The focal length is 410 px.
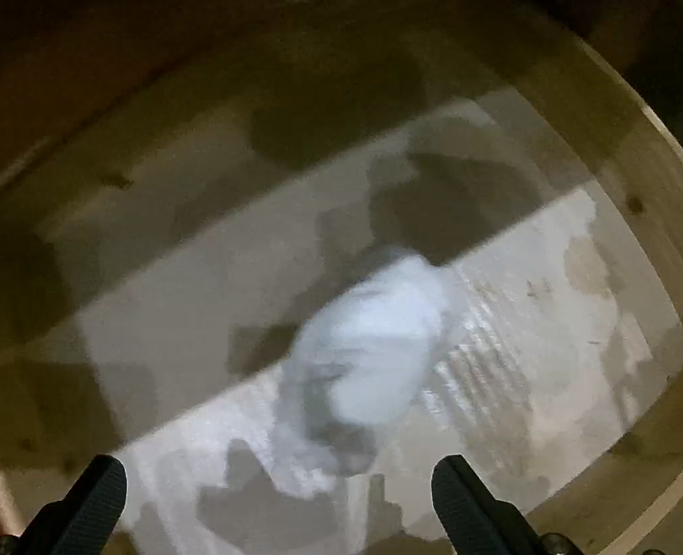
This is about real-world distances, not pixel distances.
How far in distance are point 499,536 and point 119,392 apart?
0.631ft

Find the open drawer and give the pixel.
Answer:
(682, 213)

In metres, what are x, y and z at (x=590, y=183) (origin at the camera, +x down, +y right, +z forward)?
(-0.064, 0.157, 0.220)

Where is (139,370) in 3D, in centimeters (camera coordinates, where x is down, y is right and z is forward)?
(4.6, -10.4, 19.1)

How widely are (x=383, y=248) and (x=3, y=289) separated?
0.23 meters

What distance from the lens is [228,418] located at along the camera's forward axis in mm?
183

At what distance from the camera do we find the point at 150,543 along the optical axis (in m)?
0.16

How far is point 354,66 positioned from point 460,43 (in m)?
0.08

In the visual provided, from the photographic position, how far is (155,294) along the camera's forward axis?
20.4cm

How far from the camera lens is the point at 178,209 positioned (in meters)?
0.22

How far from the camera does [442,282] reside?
202mm

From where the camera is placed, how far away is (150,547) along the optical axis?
0.525 feet

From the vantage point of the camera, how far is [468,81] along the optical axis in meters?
0.25

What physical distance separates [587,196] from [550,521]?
0.594 ft

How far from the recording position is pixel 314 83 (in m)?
0.25

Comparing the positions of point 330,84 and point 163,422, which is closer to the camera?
point 163,422

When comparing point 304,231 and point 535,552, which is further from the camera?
point 304,231

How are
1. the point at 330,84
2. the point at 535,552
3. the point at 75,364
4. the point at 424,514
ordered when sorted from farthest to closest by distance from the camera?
the point at 330,84, the point at 75,364, the point at 424,514, the point at 535,552
